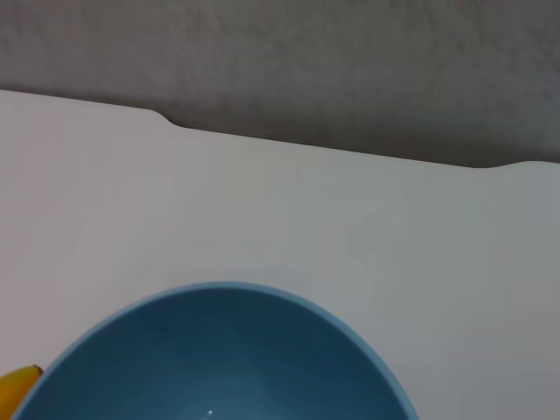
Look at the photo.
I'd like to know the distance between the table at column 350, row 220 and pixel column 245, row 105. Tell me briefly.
Straight line: 20.3 cm.
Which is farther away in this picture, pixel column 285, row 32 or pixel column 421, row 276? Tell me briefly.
Looks like pixel column 285, row 32.
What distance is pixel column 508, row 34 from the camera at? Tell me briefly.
Approximately 44.2 cm.
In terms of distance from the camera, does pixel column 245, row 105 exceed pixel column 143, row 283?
yes
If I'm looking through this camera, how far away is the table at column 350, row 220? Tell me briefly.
Somewhere near 46.1 cm.
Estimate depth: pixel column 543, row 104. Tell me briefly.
About 47.8 cm from the camera.
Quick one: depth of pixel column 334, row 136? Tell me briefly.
57.4 cm or so.
